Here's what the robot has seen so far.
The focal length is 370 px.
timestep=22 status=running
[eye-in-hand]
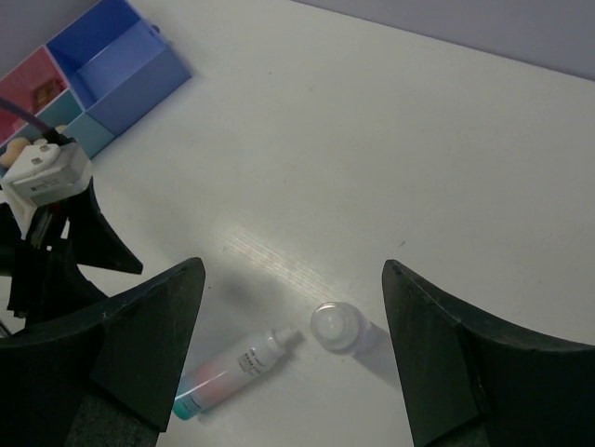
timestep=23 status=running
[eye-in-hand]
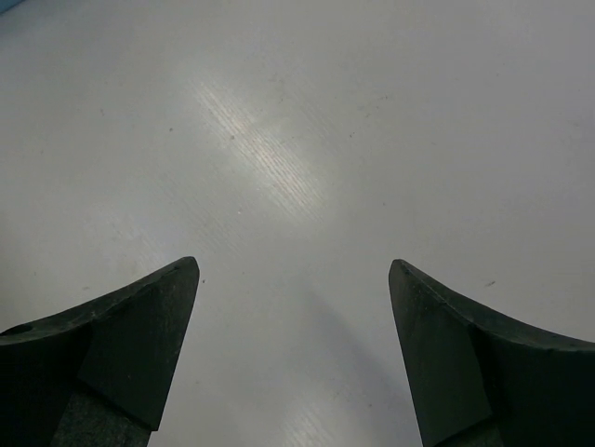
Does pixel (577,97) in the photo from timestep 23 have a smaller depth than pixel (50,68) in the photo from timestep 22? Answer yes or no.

yes

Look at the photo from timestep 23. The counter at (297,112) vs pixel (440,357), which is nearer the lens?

pixel (440,357)

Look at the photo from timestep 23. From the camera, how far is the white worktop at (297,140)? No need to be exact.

~35 cm

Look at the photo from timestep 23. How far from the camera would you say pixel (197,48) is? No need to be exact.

~36 cm

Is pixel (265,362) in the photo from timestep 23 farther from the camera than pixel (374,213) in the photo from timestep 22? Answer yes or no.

no

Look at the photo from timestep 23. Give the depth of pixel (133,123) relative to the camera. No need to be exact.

~36 cm

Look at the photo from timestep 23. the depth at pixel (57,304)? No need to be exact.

~36 cm

